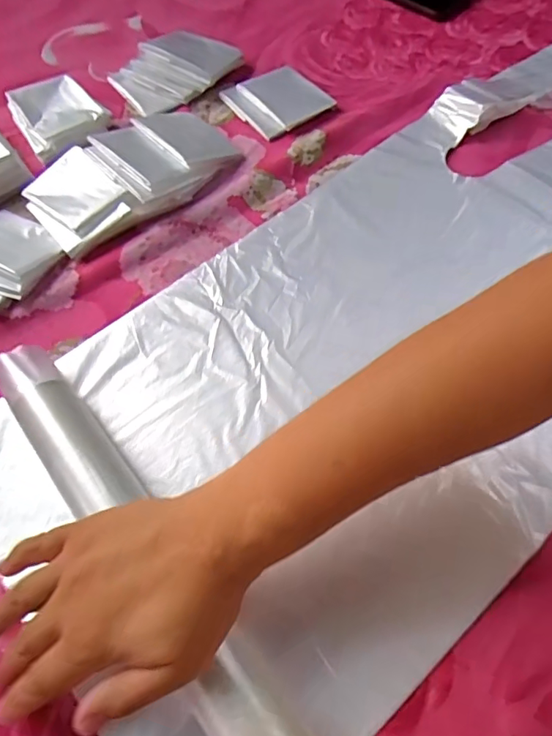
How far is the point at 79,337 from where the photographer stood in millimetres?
384

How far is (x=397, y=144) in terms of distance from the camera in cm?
46.0

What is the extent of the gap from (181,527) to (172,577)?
22mm

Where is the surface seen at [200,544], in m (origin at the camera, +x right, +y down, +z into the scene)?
(-0.034, 0.081, 0.234)

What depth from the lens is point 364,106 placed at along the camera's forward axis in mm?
493

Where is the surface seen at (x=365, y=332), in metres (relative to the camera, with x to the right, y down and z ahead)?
(0.065, -0.026, 0.372)

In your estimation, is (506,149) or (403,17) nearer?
(506,149)

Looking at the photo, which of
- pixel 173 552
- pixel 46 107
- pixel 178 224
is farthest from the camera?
pixel 46 107

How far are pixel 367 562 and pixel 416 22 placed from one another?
55.8 cm

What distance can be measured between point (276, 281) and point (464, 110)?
244 millimetres

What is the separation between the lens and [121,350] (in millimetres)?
375

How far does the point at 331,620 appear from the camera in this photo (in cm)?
28.9

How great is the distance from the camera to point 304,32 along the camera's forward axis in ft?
1.825

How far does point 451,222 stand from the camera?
1.401ft

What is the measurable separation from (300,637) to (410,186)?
35.7 cm

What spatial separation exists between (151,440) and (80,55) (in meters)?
0.456

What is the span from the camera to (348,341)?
0.369 metres

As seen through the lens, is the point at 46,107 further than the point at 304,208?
Yes

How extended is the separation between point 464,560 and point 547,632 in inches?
2.15

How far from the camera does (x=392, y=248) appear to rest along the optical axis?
0.418 m

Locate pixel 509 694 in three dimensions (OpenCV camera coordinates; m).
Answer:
(0.124, 0.173, 0.272)

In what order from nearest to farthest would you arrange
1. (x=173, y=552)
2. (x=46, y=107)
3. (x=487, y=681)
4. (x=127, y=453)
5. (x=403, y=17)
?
(x=173, y=552), (x=487, y=681), (x=127, y=453), (x=46, y=107), (x=403, y=17)

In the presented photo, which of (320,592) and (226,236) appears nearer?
(320,592)
